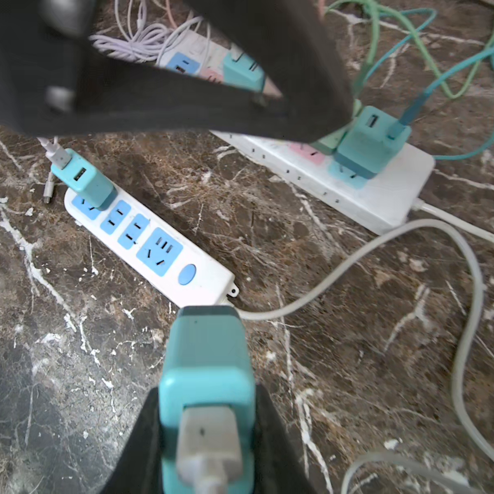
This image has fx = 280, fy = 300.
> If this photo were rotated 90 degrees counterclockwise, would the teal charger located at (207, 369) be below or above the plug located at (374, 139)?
Below
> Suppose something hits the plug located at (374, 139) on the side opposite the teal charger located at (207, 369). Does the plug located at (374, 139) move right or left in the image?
Left
